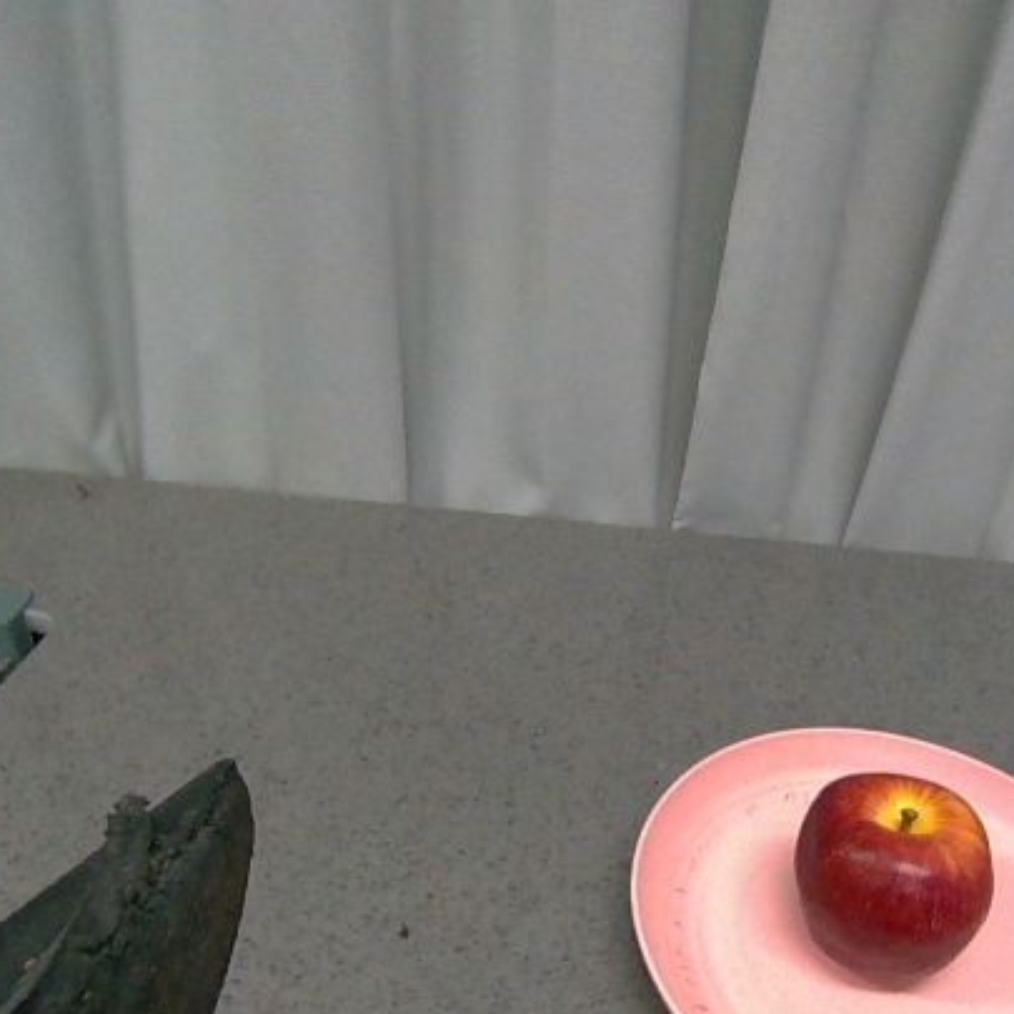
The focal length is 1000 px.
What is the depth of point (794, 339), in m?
0.658
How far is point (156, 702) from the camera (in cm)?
55.1
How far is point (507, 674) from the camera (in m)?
0.586
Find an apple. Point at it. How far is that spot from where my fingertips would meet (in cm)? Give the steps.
Where the fingertips would meet: at (668, 797), depth ~ 10.2 cm
Apple: at (895, 850), depth ~ 38.3 cm
Forward = object depth - fingertip depth = 38.3 - 10.2 = 28.1 cm
Right of the fingertips ~ 11.6 cm
Down from the fingertips ~ 7.1 cm
Distance = sqrt(forward**2 + right**2 + down**2) = sqrt(28.1**2 + 11.6**2 + 7.1**2) = 31.2 cm
